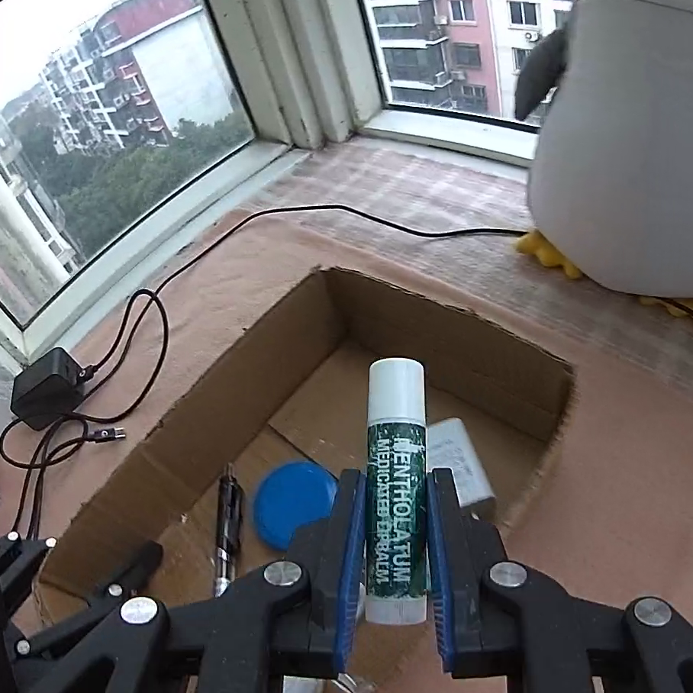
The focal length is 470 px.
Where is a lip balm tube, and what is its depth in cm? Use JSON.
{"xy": [394, 488], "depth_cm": 11.3}
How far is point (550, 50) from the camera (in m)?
0.245
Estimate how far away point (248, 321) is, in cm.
35.1
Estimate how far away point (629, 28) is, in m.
0.176
